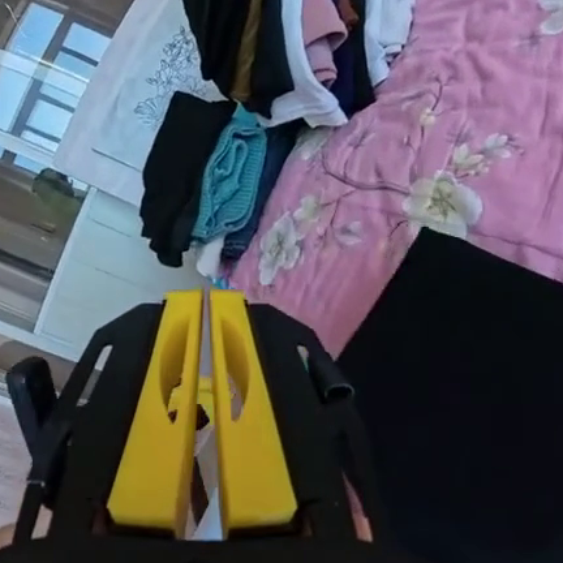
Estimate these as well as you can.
Prompt: From the camera, how far is the spot at (74, 464)? Reply in plain English.
Response: Close to 5.7 centimeters.

Prompt: From the camera, how far is the spot at (74, 338)? Reply in plain English.
Response: Close to 122.6 centimeters.

Prompt: From the camera, how far is the spot at (433, 538)? Reply in plain English.
Response: Close to 22.2 centimeters.

Prompt: From the camera, how far is the spot at (433, 50)? Reply in plain English.
Response: Close to 40.7 centimeters.

Prompt: From the camera, how far is the spot at (477, 392)? Reply in plain English.
Response: Close to 24.6 centimeters.

Prompt: From the camera, how far is the spot at (357, 128)? Reply in plain English.
Response: Close to 50.5 centimeters.

Prompt: Report the depth value at the spot at (359, 352). Reply in plain English.
Response: About 35.2 centimeters.

